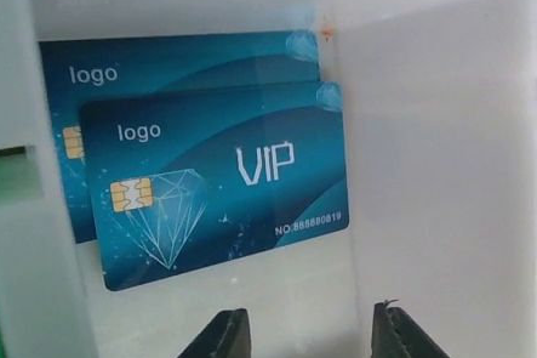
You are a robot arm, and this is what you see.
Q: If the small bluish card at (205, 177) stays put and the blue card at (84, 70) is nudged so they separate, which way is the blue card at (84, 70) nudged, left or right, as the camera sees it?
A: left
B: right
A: A
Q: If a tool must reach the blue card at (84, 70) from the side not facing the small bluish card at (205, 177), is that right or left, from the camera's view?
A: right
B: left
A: B
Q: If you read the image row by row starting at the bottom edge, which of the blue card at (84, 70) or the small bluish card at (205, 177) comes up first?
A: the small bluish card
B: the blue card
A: A
